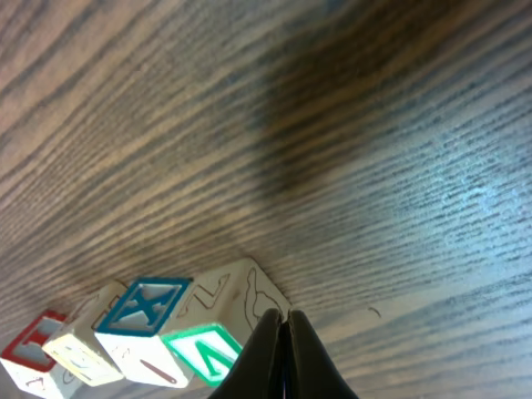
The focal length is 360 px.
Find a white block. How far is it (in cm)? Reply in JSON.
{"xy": [233, 293], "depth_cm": 12.1}
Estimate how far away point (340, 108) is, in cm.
9.3
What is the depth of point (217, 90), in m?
0.100
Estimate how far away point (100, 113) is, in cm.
11.5
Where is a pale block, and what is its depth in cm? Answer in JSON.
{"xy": [72, 347], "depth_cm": 14.6}
